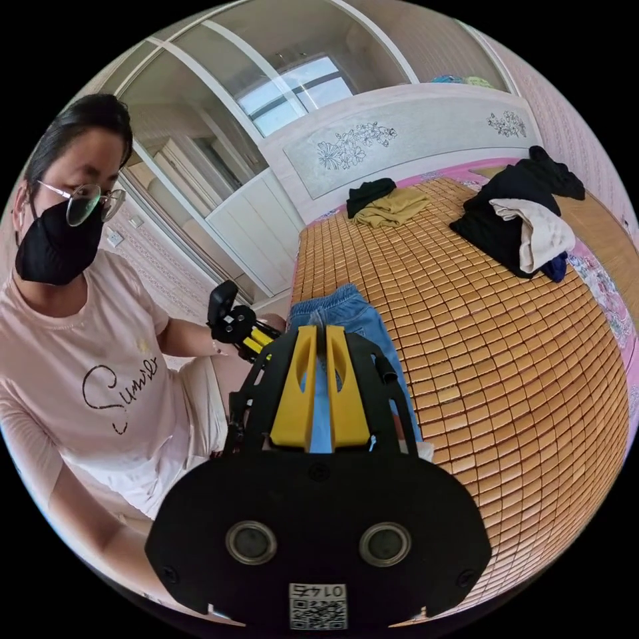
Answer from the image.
- What is the distance between the camera and the point at (196, 232)?
Options: 2130 mm | 3732 mm | 694 mm | 1216 mm
- 1216 mm
- camera to the point at (281, 172) distance pls
Options: 1205 mm | 699 mm | 235 mm | 405 mm
- 699 mm
- Checking: how far is the point at (329, 235) from the point at (196, 232)?
Options: 2035 mm | 1238 mm
- 1238 mm
- What's the distance to the point at (289, 251) from the camera position?
Options: 2277 mm | 642 mm | 4288 mm | 1209 mm
- 1209 mm
- Compare the depth of the point at (175, 260) and the point at (329, 235); which is closer to the camera?
Options: the point at (175, 260) | the point at (329, 235)
- the point at (329, 235)
- Give me the direct distance from the point at (175, 260) to the point at (289, 251).
Options: 1298 mm | 854 mm
- 854 mm
